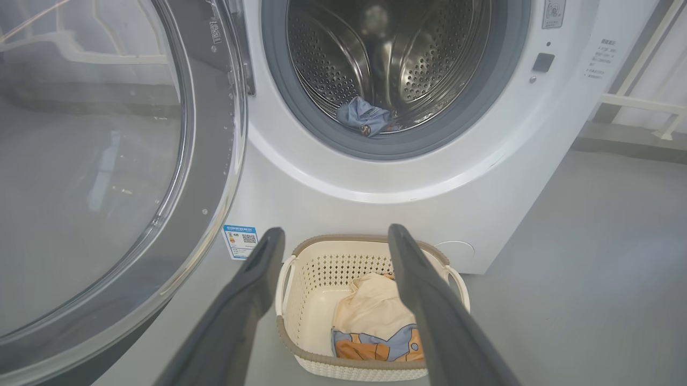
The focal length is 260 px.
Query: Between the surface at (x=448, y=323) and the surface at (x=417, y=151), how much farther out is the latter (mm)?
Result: 353 mm
